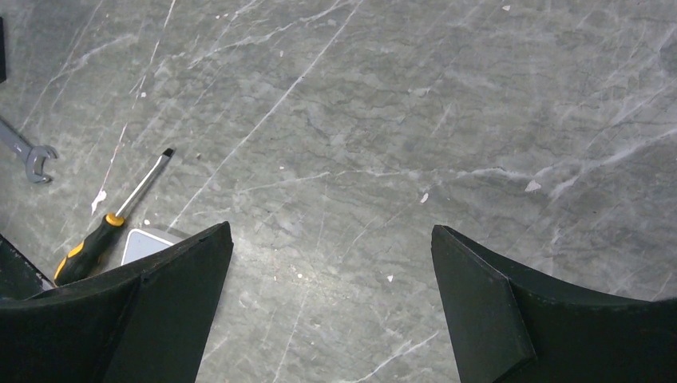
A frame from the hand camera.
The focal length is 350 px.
**Question:** What is the remaining forward travel for the fingers to reach the screwdriver at <78, 263>, in cm? Format: JSON
**Answer:** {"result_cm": 9.2}

**Question:** Looking at the gripper, is the screwdriver at <78, 263> off to its left or its right? Format: JSON
**Answer:** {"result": "left"}

